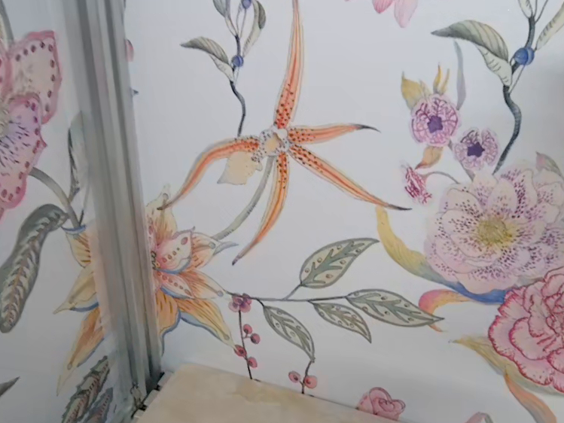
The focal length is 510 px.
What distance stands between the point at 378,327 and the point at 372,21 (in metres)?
0.261

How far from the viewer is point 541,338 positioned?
0.432 meters

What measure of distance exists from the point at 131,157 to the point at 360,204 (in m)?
0.232

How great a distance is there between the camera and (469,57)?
376mm

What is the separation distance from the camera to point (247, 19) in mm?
427

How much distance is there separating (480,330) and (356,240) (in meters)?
0.137

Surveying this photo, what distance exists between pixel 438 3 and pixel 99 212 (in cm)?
36.5

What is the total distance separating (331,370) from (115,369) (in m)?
0.250

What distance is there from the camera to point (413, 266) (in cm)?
45.0

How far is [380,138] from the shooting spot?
0.421 meters

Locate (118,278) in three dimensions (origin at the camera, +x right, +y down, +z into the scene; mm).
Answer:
(-173, 68, 551)

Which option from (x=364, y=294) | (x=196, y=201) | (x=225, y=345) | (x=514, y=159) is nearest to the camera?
(x=514, y=159)

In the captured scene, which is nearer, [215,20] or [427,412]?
[215,20]

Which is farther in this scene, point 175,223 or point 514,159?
point 175,223

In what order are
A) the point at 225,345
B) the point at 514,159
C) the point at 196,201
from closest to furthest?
the point at 514,159, the point at 196,201, the point at 225,345

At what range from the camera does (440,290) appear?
1.474ft

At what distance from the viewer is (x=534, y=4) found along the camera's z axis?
0.350m

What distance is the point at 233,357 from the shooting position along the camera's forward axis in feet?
1.864

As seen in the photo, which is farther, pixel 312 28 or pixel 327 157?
pixel 327 157

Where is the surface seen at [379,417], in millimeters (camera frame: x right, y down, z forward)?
(104, 203, 518)

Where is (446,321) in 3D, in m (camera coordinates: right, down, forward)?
(0.154, 0.096, 0.458)

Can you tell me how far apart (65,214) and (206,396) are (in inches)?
9.01

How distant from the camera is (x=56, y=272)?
48.5 cm
